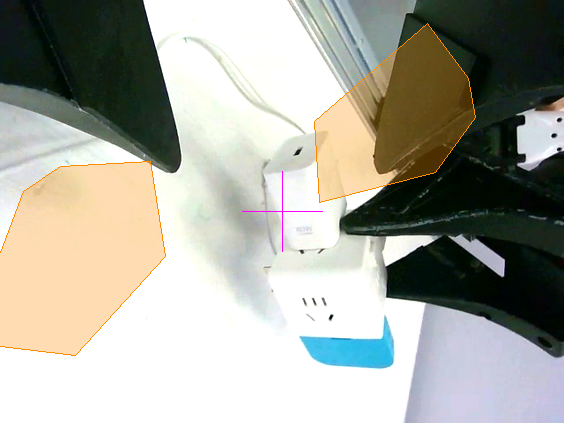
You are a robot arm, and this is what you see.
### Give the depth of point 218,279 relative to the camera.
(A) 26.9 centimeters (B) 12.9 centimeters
A

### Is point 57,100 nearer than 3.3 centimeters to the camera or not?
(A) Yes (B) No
B

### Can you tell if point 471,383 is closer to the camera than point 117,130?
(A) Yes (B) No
B

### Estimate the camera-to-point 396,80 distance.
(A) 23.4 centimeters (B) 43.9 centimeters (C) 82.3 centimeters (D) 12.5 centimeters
D

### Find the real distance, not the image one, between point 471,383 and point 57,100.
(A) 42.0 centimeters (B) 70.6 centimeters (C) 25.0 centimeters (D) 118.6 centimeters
B

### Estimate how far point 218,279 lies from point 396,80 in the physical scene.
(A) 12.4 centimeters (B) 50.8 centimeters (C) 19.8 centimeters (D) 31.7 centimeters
C

